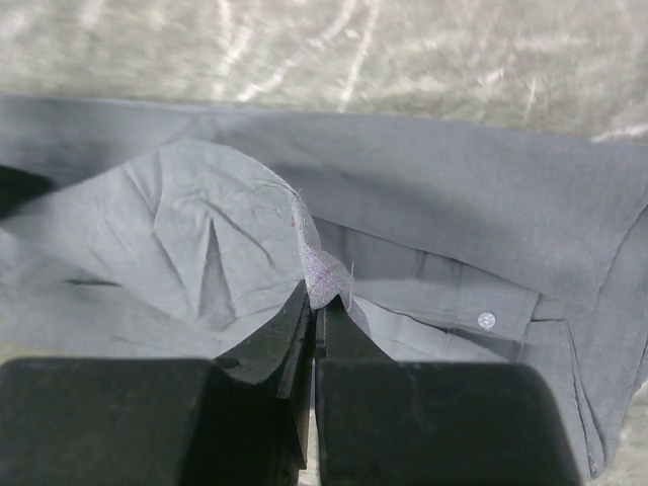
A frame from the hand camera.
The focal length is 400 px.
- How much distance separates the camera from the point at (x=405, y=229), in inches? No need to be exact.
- approx. 12 inches
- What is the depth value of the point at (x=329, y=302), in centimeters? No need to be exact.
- approx. 12 centimeters
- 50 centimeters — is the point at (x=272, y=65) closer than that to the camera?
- yes
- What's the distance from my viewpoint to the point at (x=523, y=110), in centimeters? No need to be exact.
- approx. 27 centimeters
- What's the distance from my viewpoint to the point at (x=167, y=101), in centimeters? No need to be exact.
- approx. 35 centimeters
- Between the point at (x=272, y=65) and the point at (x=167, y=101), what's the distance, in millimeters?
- approx. 105 millimeters
